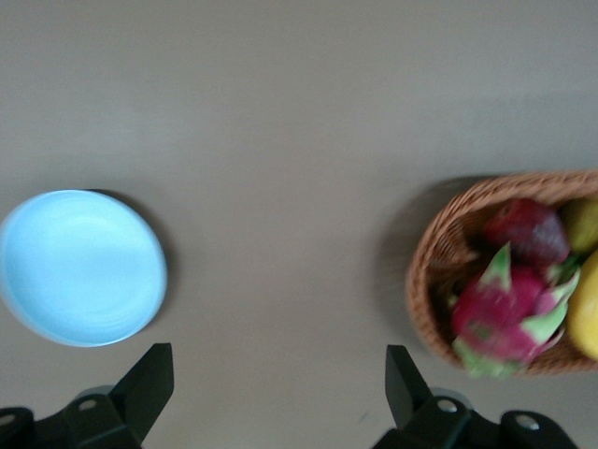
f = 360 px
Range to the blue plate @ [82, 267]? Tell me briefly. About 452 millimetres.
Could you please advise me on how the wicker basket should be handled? Grip it gently by the rim and keep it level so nothing inside tips out.
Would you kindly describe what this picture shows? Two black gripper fingers are seen above a plain grey surface with a light blue plate on the left and a woven basket of fruit, including a pink dragon fruit, on the right.
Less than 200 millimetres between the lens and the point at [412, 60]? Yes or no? No
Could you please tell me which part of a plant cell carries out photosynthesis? The chloroplast
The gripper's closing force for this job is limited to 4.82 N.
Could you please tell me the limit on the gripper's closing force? The closing force is limited to 4.82 N.
